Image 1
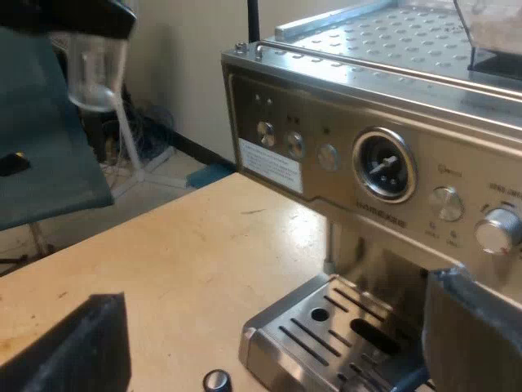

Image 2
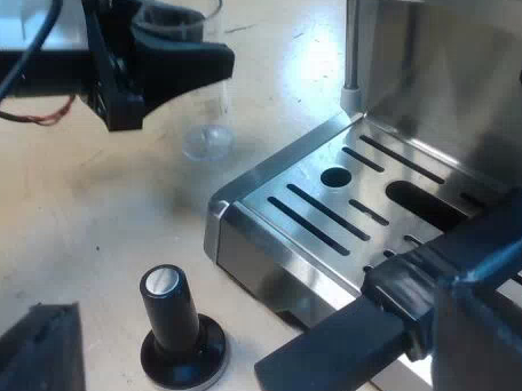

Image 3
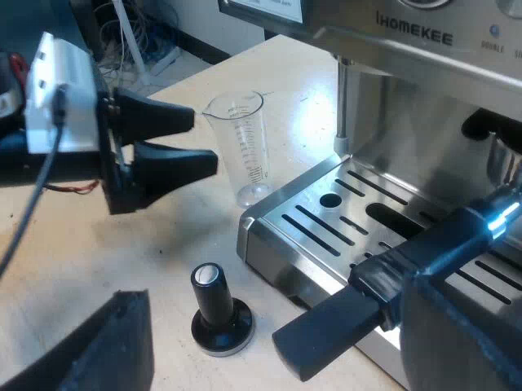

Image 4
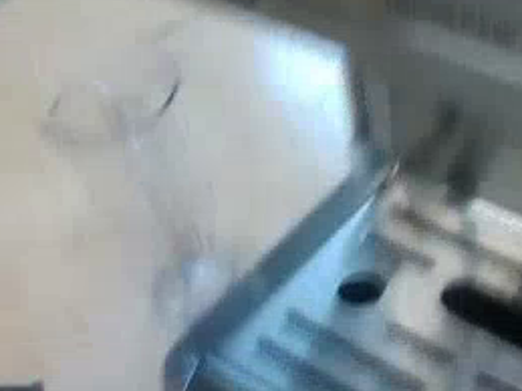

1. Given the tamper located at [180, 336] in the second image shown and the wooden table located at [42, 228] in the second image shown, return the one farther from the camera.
The wooden table.
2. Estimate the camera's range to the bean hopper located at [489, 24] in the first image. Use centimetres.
26.4 centimetres.
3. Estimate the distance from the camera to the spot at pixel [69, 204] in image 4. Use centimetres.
63.1 centimetres.
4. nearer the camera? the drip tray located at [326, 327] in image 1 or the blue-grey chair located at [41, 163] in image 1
The drip tray.
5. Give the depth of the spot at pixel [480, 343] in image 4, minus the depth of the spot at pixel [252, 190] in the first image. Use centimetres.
-40.8 centimetres.
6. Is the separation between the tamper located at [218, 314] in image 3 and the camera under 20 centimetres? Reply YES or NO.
NO.
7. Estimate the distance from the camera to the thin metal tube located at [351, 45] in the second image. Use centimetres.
41.7 centimetres.
